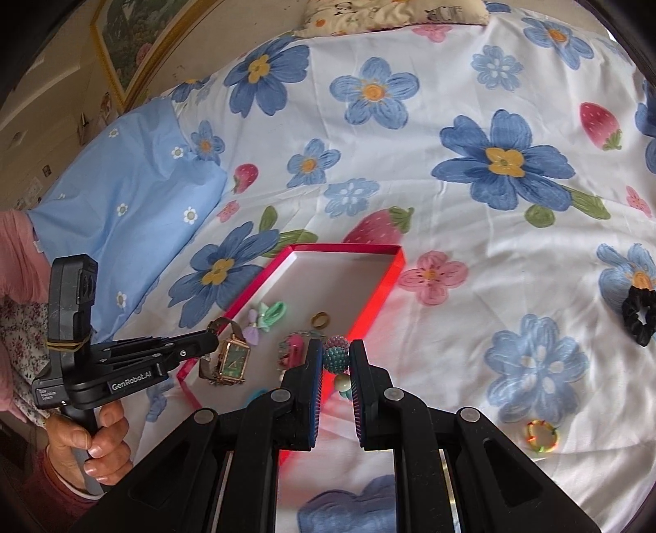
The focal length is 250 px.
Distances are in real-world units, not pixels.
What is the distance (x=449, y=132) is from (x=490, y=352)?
0.424 metres

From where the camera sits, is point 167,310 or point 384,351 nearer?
point 384,351

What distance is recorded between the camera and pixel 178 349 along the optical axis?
0.577 feet

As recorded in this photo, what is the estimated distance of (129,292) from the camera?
0.515m

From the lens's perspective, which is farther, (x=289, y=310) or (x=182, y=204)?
(x=182, y=204)

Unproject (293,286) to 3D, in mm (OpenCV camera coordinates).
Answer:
(-59, 9, 375)

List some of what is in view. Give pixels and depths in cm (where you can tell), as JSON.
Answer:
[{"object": "watch", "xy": [234, 359], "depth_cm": 18.4}, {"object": "black scrunchie", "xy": [640, 314]}, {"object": "colourful beaded bracelet", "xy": [336, 353]}, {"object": "multicoloured ring", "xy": [542, 435]}, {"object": "blue pillow", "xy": [123, 196], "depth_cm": 60.5}]

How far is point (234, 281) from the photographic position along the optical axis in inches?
17.12

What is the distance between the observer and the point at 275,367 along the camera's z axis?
0.273 metres

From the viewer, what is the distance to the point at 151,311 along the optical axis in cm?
48.2

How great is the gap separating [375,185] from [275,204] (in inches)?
9.31

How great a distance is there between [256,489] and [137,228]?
790mm

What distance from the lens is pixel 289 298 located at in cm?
35.8

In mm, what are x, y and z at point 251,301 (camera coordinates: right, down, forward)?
(-128, 33, 381)

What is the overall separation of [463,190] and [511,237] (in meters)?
0.137

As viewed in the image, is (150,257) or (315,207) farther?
(150,257)

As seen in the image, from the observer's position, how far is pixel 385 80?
386 mm

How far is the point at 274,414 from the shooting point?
66 mm
